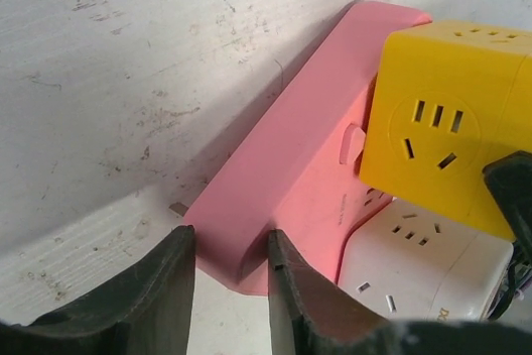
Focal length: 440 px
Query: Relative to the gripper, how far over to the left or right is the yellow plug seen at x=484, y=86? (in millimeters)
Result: Around 79mm right.
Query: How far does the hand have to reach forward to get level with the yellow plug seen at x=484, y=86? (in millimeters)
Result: 29mm ahead.
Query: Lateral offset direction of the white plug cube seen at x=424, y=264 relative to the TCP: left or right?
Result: Right, judging by the image.
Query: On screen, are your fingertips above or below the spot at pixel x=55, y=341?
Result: In the image, the fingertips are above the spot at pixel x=55, y=341.
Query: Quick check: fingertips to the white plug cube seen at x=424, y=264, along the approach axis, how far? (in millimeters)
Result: It's 9mm.
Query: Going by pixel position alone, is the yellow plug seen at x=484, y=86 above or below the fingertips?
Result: In the frame, the yellow plug seen at x=484, y=86 is above the fingertips.
